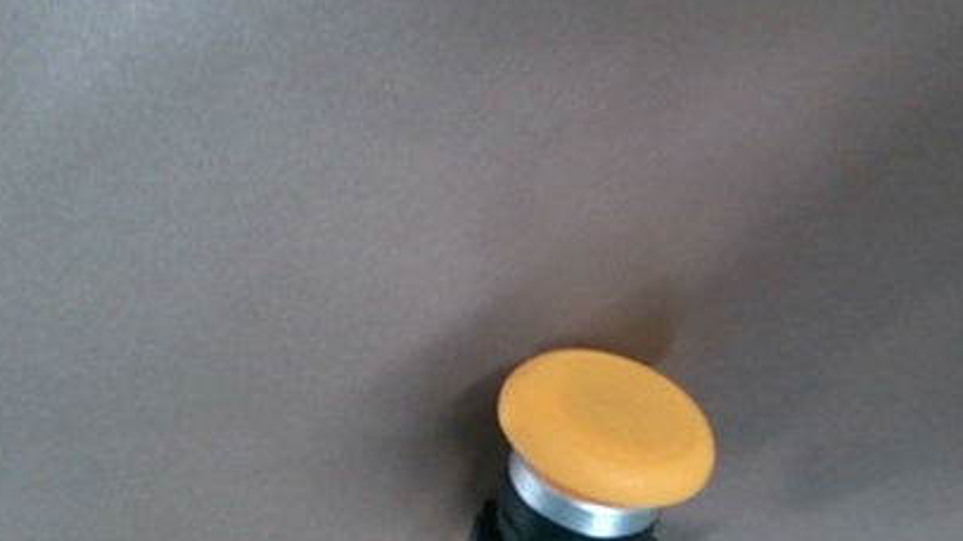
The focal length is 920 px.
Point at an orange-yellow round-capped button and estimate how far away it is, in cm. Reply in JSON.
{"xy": [608, 433], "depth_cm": 15.7}
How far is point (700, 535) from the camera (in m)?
0.196
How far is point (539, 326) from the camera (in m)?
0.176
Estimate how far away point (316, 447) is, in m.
0.185
